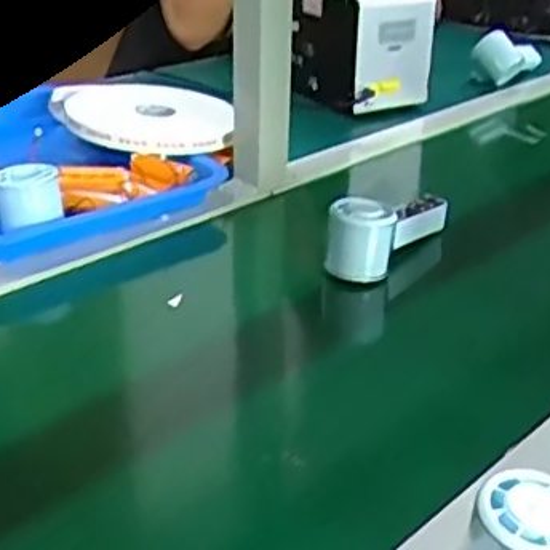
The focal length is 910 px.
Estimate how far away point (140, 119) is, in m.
0.933
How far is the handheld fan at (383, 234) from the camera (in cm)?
81.2
